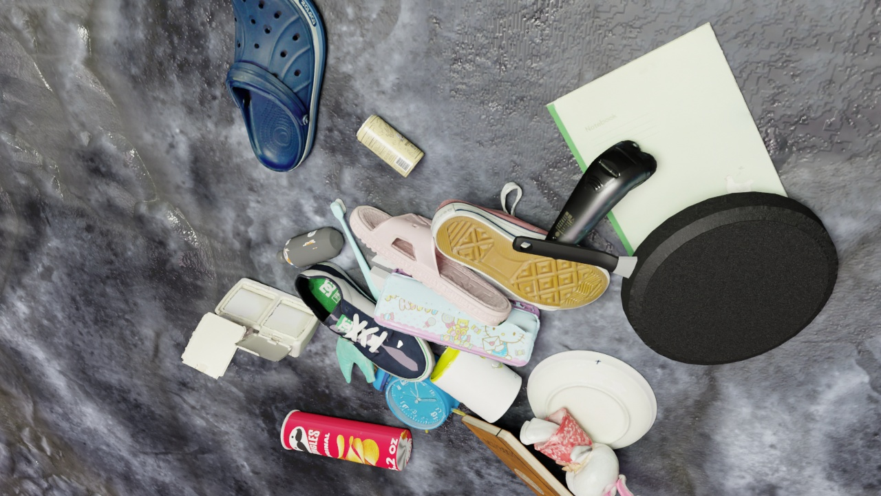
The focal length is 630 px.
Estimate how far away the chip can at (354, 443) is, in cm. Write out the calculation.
Edges: (281, 429), (411, 451)
Real size across the line of sight ≈ 22.8 cm
Apparent size = √((411 − 281)² + (451 − 429)²) = 132 px
Depth = focal length × real size / apparent size = 630 × 22.8 / 132 = 108.8 cm
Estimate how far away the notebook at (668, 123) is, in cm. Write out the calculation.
Edges: (701, 25), (786, 196)
Real size across the line of sight ≈ 20.9 cm
Apparent size = √((786 − 701)² + (196 − 25)²) = 191 px
Depth = focal length × real size / apparent size = 630 × 20.9 / 191 = 68.9 cm
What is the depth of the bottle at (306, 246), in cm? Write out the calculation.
Edges: (278, 258), (343, 236)
Real size across the line of sight ≈ 9.9 cm
Apparent size = √((343 − 278)² + (258 − 236)²) = 69 px
Depth = focal length × real size / apparent size = 630 × 9.9 / 69 = 90.4 cm
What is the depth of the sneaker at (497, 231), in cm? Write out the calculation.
Edges: (452, 199), (569, 309)
Real size across the line of sight ≈ 19.5 cm
Apparent size = √((569 − 452)² + (309 − 199)²) = 161 px
Depth = focal length × real size / apparent size = 630 × 19.5 / 161 = 76.3 cm
